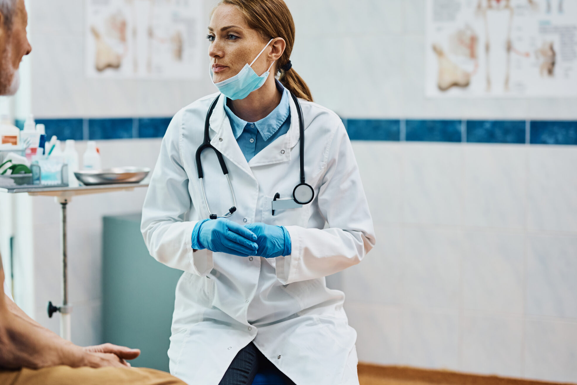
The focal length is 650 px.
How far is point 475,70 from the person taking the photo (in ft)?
9.51

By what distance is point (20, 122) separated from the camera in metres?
2.72

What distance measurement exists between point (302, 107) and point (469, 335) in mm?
1700

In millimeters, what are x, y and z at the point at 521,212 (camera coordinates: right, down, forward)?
(1012, 84, 2906)

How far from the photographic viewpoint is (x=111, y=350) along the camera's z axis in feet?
4.30

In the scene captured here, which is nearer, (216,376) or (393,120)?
(216,376)

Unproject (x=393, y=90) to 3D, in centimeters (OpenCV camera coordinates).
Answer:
(48, -47, 303)

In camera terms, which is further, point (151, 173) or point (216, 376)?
point (151, 173)

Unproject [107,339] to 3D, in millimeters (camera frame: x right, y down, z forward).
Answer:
(-833, 674, 2995)

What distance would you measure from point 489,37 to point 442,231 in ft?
2.87

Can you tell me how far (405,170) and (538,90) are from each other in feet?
2.16

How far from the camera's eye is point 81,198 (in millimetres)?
2881

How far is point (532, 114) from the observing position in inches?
112

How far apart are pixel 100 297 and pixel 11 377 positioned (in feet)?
6.78

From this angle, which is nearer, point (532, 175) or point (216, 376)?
point (216, 376)

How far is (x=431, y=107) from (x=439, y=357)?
115 centimetres

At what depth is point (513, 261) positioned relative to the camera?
2.93 metres

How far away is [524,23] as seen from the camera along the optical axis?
281 cm

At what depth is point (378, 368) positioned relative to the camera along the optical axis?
10.4 feet

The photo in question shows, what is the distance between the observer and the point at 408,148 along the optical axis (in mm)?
3033

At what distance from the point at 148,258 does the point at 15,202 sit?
661 mm
